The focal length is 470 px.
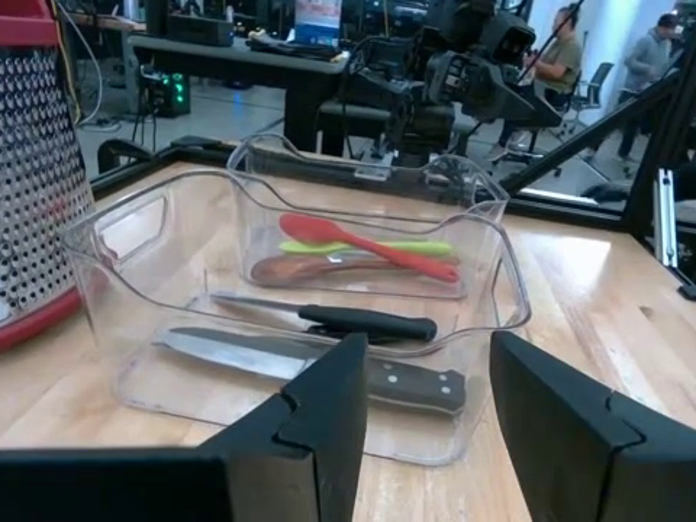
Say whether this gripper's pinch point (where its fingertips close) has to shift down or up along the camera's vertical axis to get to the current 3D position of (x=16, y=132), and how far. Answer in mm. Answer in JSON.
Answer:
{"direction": "up", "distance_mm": 100}

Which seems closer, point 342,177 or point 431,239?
point 431,239

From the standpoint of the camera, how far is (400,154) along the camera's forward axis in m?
0.731

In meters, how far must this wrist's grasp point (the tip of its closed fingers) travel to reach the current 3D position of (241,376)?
0.242

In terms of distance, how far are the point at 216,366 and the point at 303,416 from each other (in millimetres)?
282

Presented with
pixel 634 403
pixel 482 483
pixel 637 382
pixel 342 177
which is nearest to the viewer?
pixel 634 403

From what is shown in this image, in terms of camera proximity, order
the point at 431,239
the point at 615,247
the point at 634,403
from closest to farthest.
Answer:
the point at 634,403 → the point at 431,239 → the point at 615,247

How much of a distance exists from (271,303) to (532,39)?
43.7 centimetres

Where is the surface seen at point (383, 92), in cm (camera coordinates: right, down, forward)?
(5.9, -27.7, 77.0)

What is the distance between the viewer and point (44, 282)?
0.340 meters

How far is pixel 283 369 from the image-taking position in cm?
32.3

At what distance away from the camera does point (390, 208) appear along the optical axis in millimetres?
678

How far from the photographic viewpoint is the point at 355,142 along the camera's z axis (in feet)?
3.625

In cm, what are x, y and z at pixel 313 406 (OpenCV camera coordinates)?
(-0.5, 2.2, 7.0)

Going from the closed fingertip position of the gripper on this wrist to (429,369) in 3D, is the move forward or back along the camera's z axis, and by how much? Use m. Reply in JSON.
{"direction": "forward", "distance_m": 0.247}

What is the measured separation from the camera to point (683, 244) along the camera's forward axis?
69.9cm

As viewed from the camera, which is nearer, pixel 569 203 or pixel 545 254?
pixel 545 254

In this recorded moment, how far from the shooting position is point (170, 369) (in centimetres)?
32.6

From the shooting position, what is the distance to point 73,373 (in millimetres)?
314

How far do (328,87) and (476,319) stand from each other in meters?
0.789

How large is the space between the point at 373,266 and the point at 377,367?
17.5 centimetres

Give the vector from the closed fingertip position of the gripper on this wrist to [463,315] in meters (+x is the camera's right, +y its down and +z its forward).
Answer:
(0.089, 0.030, 0.320)

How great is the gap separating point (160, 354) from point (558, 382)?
315 mm

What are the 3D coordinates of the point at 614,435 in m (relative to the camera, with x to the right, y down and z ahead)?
(0.035, 0.023, 0.058)

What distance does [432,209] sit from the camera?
696 mm

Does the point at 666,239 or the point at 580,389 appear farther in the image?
the point at 666,239

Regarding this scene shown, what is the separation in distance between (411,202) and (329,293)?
319 mm
